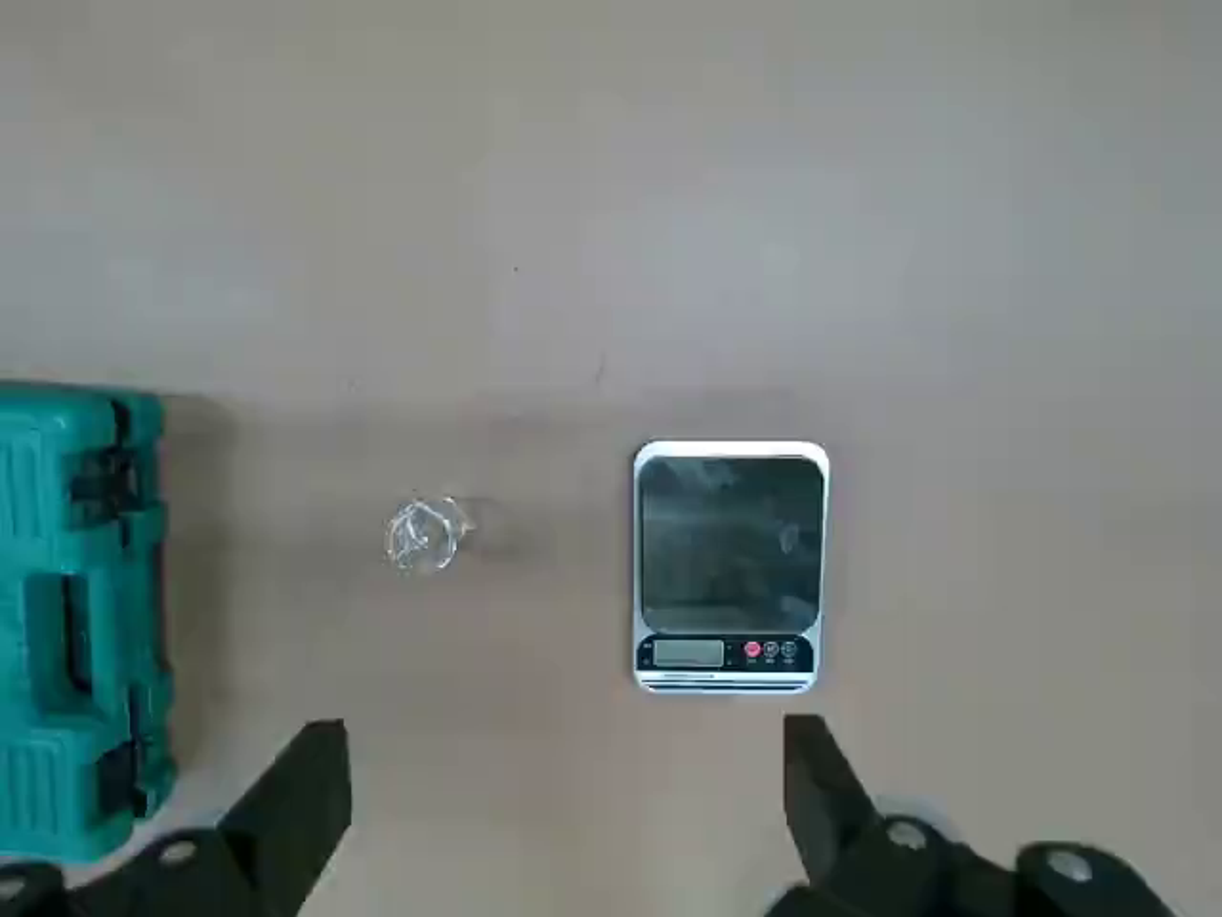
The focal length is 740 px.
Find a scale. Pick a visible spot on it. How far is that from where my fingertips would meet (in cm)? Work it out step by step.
Where the fingertips would meet: at (573, 721), depth ≈ 15.6 cm
Scale: at (728, 514), depth ≈ 55.7 cm
Forward = object depth - fingertip depth = 55.7 - 15.6 = 40.1 cm
Right of the fingertips ≈ 9.5 cm
Down from the fingertips ≈ -1.5 cm
Straight-line distance = sqrt(forward^2 + right^2 + down^2) = sqrt(40.1^2 + 9.5^2 + (-1.5)^2) = 41.2 cm
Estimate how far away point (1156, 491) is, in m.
0.573
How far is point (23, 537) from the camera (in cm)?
50.2
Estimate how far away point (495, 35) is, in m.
0.527
